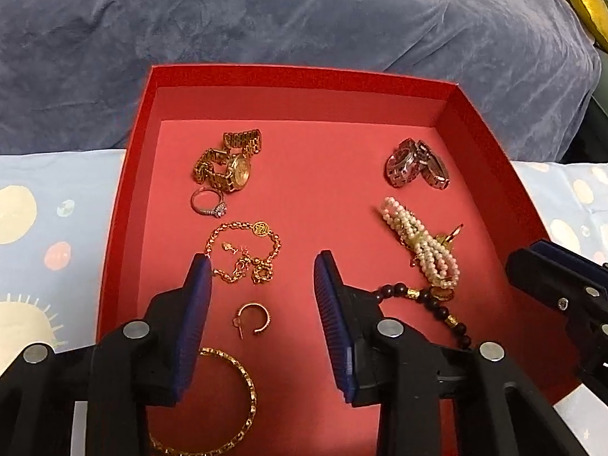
more distant: the gold watch or the red tray: The red tray.
the gold watch aperture needed: 3 cm.
3D distance between the red tray seen at (332, 127) and the gold watch seen at (235, 152): 8 cm.
